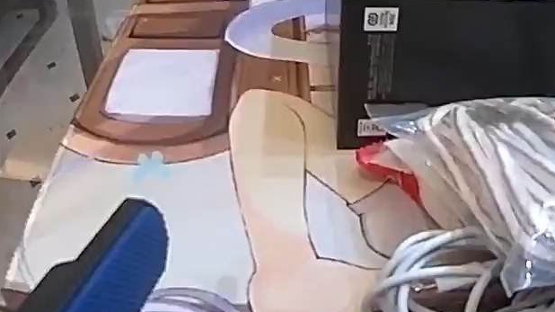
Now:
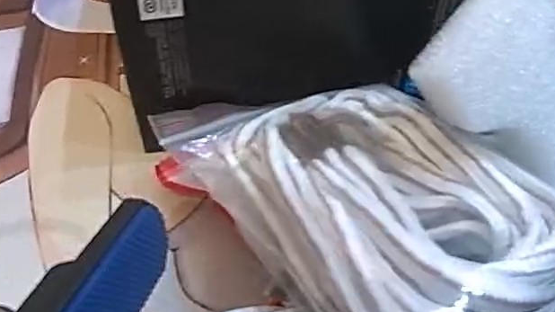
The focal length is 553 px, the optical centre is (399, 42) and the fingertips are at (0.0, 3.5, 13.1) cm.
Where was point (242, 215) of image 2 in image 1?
[429, 167]
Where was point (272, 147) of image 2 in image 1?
[460, 120]
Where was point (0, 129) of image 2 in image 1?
[202, 120]
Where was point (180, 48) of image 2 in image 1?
[388, 57]
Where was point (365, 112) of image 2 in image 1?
[530, 107]
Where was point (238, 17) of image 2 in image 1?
[433, 38]
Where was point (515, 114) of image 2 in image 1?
out of view
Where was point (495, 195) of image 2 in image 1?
out of view
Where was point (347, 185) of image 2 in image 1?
[512, 140]
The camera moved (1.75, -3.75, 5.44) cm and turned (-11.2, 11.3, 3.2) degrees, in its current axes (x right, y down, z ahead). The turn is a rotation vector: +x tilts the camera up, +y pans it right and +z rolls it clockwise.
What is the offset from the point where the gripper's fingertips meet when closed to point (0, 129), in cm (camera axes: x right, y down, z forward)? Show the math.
In image 1: (202, 120)
Lens distortion: too large to triangulate
Estimated depth ≈ 17.3 cm
Right of the camera ≈ -15.6 cm
Down from the camera ≈ 3.4 cm
From the fingertips = (right, down, depth) - fingertips = (-15.6, 3.4, 17.3) - (0.0, 3.5, 13.1) = (-15.6, -0.1, 4.2) cm
Between the fingers? no
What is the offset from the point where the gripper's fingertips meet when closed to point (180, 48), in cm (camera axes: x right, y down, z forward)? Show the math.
In image 1: (388, 57)
Lens distortion: noticeable, but triangulation still works here
With the camera's turn undone = (388, 57) rotated by (11.2, -11.3, -3.2) degrees = (274, -49)
Disparity in y = -49 - 48 = -97 px
Pixels from centre = -49 - 42 = -91 px
Depth = (focal length × move down - pixels from centre × move ahead) / disparity = (553 × (-3.75) - (-91) × 5.44) / (-97) = (-2073.75 - (-495.04)) / (-97) = -1578.71 / (-97) = 16.3 cm
Right of the camera ≈ -6.9 cm
Down from the camera ≈ 0.2 cm
From the fingertips = (right, down, depth) - fingertips = (-6.9, 0.2, 16.3) - (0.0, 3.5, 13.1) = (-6.9, -3.3, 3.2) cm
Between the fingers? no
